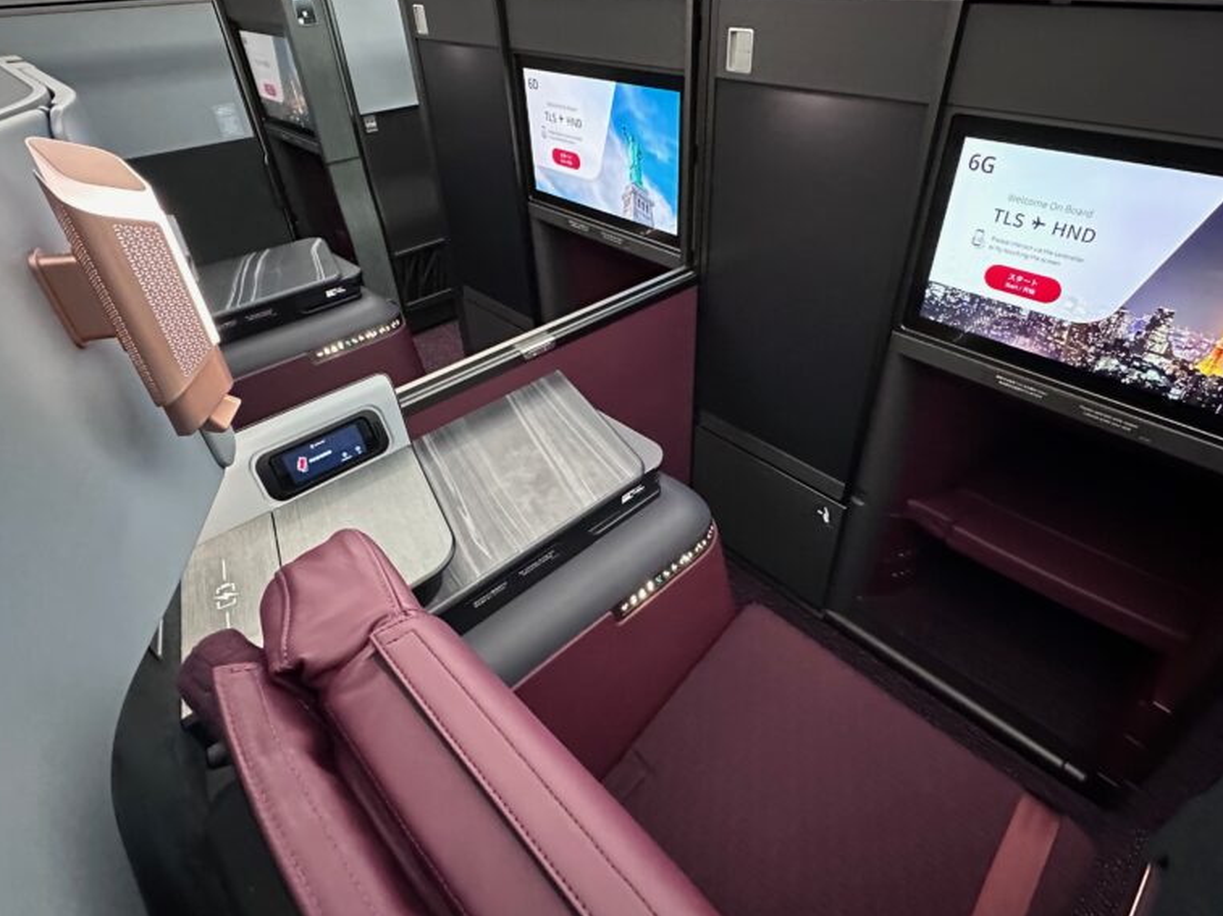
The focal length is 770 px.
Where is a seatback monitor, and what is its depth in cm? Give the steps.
Position in the image: (608, 146)
Endpoints: (525, 63), (677, 238)
Apparent span = √((677 − 525)² + (238 − 63)²) = 232 px
Real span ≈ 54.9 cm
Distance from the camera = focal length × real span / apparent span = 770 × 54.9 / 232 = 182.2 cm
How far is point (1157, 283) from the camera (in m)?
1.18
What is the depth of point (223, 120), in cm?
256.9
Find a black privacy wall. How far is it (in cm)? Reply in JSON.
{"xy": [806, 254], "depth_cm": 154.3}
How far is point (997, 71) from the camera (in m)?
1.19
